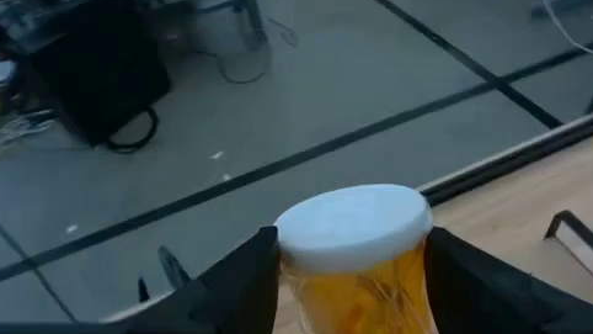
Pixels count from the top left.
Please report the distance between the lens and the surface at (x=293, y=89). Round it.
Approx. 2.26m
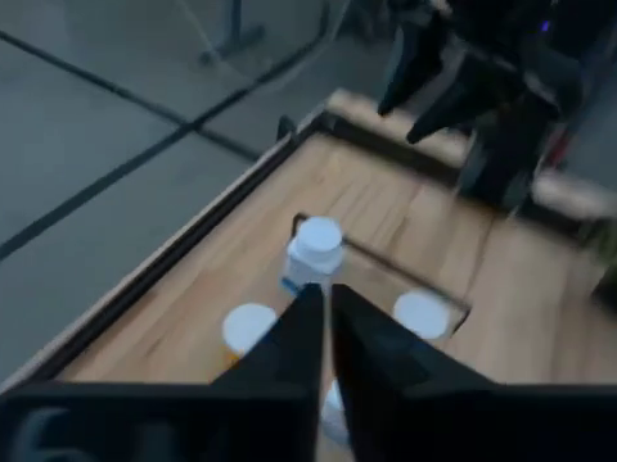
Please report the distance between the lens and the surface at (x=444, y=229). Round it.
Approx. 0.74m
